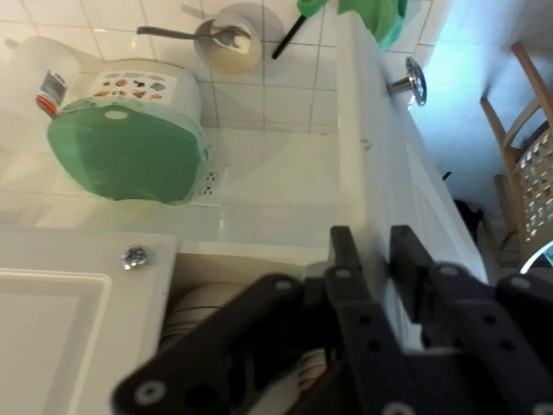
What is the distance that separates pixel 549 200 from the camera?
1.502 meters

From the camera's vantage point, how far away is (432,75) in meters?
2.058

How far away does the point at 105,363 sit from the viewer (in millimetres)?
440

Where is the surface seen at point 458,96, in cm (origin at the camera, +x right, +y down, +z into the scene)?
(94.1, -57.4, 214.1)

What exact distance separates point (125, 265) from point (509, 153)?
1.918m

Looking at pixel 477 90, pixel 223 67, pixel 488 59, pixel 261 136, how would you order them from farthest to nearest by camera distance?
pixel 477 90 > pixel 488 59 > pixel 261 136 > pixel 223 67

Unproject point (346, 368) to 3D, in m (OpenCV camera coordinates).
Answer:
(0.014, 0.033, 0.086)

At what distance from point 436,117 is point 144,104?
6.184 ft

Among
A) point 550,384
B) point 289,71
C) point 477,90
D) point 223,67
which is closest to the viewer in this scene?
point 550,384

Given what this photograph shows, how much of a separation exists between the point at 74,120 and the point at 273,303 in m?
0.777

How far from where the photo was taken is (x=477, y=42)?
1.881 metres

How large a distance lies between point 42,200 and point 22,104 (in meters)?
0.222

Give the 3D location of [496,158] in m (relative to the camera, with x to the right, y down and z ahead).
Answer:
(1.316, -0.292, 2.466)

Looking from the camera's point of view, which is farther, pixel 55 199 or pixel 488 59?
pixel 488 59

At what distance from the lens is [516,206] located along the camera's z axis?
1.732 m

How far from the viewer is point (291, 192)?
37.69 inches

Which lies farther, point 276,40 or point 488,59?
point 488,59

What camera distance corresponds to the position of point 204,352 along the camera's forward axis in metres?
0.093

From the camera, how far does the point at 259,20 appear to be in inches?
31.92

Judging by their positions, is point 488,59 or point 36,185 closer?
point 36,185

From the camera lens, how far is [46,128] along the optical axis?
824mm

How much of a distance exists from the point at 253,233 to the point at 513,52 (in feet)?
5.521

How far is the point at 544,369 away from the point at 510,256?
270.4 cm
